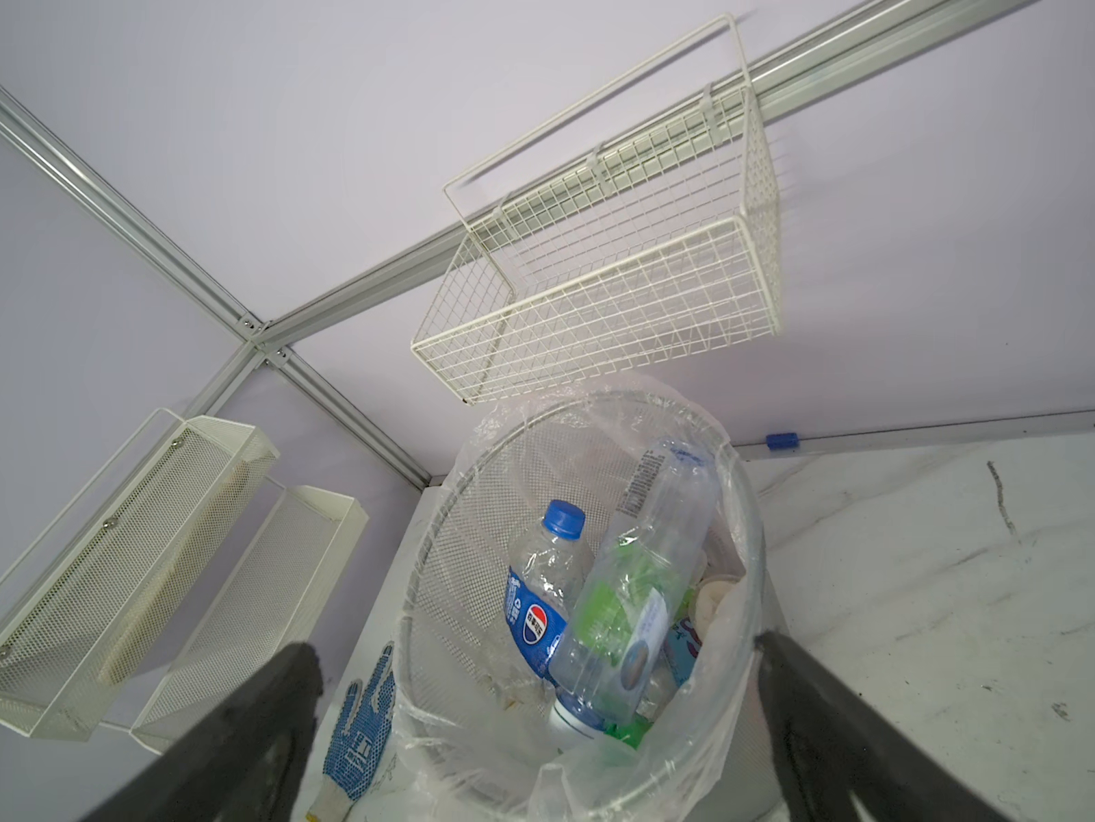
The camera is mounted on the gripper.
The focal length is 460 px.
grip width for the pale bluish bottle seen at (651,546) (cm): 6.1
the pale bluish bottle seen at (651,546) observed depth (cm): 32.3
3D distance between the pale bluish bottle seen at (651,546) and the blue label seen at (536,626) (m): 0.107
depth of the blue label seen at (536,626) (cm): 35.1
